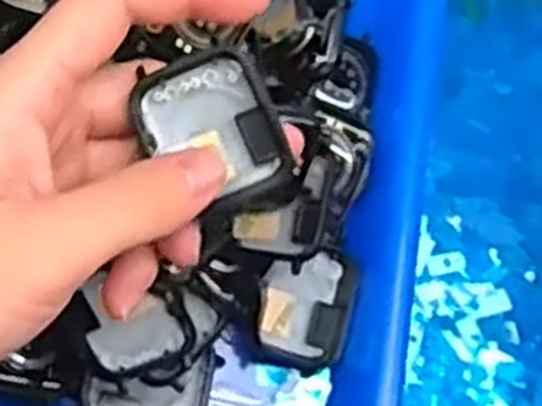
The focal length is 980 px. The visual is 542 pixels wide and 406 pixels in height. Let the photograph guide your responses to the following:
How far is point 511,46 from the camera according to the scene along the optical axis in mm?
419

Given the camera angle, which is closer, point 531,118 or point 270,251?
point 270,251

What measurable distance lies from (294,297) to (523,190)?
103 millimetres

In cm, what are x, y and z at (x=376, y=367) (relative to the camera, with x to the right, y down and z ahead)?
(3.4, 5.5, 35.2)

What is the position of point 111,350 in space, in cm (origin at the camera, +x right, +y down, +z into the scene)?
(-5.0, 4.6, 31.0)

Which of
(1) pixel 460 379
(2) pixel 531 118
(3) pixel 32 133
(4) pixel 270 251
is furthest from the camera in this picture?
(2) pixel 531 118

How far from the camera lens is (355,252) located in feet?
1.220

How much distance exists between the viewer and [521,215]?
399 millimetres

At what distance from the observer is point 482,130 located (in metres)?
0.404

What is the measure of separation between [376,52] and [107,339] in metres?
0.158

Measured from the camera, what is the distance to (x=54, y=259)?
0.235 meters

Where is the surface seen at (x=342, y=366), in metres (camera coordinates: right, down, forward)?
(0.023, 0.056, 0.359)

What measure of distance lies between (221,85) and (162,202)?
4.8 cm

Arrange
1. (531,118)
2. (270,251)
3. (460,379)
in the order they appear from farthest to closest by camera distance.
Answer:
(531,118) > (460,379) > (270,251)

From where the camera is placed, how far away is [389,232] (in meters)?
0.367

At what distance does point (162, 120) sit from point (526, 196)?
172 mm

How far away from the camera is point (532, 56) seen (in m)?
0.420

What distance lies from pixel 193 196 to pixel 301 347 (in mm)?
117

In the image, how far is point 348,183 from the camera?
1.204ft

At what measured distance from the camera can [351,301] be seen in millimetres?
366

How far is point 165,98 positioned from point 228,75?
1.9 cm

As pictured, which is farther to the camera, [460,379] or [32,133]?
[460,379]

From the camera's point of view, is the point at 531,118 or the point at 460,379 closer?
the point at 460,379
